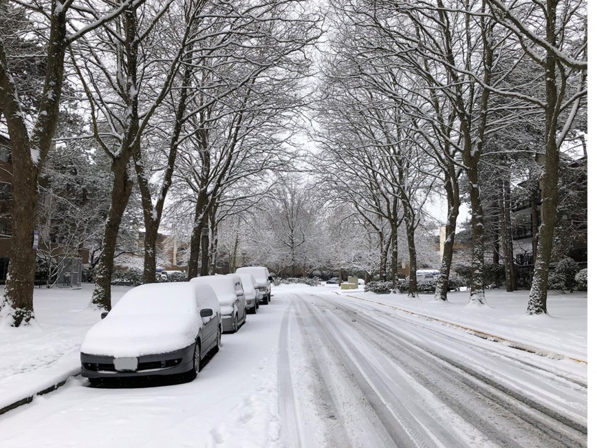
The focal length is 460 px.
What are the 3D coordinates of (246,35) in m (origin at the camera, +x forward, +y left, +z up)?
(14.20, 1.61, 5.82)

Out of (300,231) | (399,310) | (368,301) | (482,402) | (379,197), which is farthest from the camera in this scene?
(300,231)

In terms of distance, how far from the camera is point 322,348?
999 cm

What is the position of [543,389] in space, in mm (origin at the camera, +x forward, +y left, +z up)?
(6511, -3423, -2315)

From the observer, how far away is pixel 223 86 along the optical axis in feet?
58.4

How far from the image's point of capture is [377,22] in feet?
52.7

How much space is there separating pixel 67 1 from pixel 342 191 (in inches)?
1091

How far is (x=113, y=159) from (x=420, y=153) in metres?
19.7

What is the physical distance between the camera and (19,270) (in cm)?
1020

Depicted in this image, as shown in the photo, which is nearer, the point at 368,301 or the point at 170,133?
the point at 170,133

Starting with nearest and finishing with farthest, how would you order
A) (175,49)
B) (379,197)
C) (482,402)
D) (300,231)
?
(482,402), (175,49), (379,197), (300,231)

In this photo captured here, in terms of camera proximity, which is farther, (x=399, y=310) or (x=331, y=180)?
(x=331, y=180)

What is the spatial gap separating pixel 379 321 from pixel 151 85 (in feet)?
42.5

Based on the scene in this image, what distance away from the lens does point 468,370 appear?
776 centimetres

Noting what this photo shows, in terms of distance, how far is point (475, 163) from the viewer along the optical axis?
64.7 feet

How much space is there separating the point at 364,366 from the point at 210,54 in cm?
1321

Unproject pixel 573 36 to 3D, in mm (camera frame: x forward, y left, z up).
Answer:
(17423, -10250, 6982)

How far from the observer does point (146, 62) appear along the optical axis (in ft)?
57.1

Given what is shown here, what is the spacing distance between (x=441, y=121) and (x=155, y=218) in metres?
13.4

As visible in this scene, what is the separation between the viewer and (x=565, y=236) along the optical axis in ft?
91.5

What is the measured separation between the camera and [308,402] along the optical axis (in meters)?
5.80

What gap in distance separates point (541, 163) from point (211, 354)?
24812 millimetres
